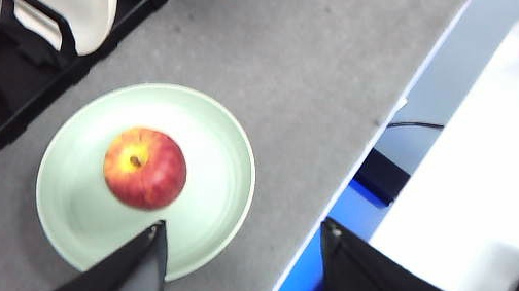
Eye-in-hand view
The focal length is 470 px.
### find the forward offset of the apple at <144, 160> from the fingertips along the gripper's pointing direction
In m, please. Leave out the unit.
0.256

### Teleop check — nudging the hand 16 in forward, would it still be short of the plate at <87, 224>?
nope

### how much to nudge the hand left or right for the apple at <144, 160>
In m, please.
0.085 to the left

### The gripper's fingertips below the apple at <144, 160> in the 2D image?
yep

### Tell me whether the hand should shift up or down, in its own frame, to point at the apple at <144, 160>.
down

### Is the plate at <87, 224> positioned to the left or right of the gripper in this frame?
left

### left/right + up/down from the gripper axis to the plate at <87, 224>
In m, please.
0.147 to the left, then 0.155 down

